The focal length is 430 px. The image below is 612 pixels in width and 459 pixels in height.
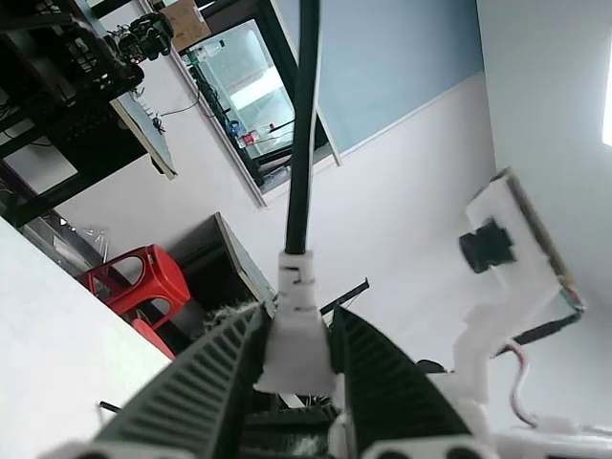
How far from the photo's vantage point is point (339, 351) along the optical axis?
111 mm

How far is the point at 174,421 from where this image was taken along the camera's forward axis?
0.267 feet

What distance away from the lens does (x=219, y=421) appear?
8.2cm

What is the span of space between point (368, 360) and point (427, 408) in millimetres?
18

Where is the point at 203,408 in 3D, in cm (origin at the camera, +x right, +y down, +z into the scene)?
(-1.8, 3.6, 8.4)

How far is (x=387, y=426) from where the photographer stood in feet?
0.274

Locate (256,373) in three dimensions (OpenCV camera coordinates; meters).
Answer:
(-0.010, 0.038, 0.110)

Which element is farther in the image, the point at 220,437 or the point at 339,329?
the point at 339,329

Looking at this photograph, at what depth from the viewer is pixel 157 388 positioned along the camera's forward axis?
8.8 cm

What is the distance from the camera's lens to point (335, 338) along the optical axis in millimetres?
115

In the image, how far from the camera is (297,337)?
0.116 meters

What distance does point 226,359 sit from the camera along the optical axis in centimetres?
9.7

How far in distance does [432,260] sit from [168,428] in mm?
3292

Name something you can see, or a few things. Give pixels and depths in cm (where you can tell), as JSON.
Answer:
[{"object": "black cord", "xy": [303, 123]}, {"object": "white plug", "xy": [294, 360], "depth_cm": 11.5}]
